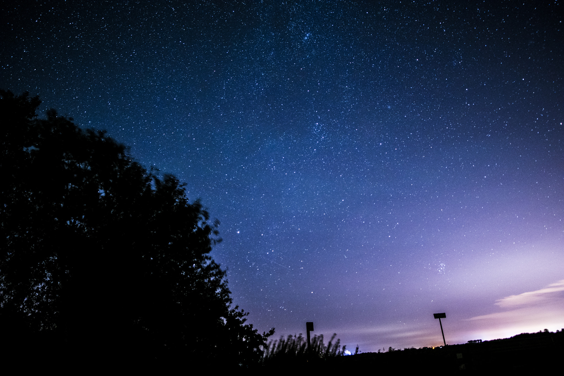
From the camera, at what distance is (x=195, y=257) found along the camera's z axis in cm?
1309

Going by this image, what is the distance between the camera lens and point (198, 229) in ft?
43.2

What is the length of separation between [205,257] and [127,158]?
219 inches

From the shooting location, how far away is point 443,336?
65.9ft

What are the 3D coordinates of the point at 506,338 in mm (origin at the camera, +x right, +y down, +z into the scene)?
(25034, 16863, 32875)

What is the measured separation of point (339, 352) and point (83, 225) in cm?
1048

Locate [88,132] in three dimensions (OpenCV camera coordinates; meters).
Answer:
(-7.79, -2.22, 11.84)

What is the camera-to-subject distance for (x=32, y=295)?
10.0m

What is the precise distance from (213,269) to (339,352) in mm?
11263

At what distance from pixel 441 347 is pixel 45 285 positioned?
2818cm

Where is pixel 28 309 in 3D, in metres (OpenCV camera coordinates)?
(-8.55, 4.08, 9.91)

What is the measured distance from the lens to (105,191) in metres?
11.6

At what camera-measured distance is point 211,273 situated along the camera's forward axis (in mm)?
14367

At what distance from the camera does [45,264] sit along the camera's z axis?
400 inches

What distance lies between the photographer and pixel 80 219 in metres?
10.8

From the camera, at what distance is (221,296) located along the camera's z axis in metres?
14.7
